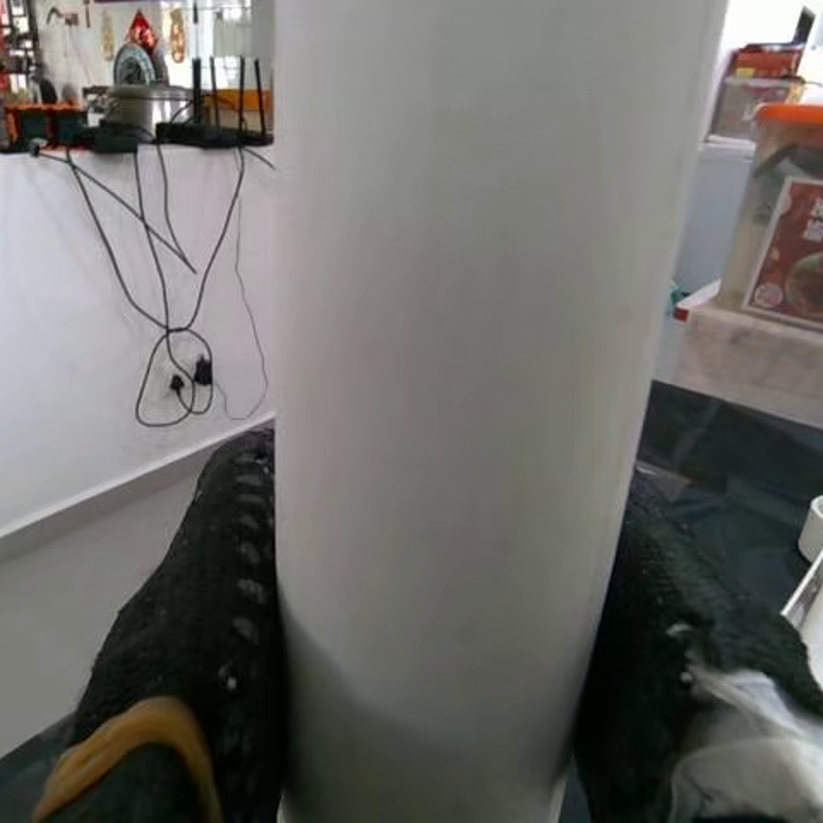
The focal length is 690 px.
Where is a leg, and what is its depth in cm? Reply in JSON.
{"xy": [462, 395], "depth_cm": 5.3}
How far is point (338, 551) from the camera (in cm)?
5.8
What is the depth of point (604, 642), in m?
0.066
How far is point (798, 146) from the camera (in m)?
0.939
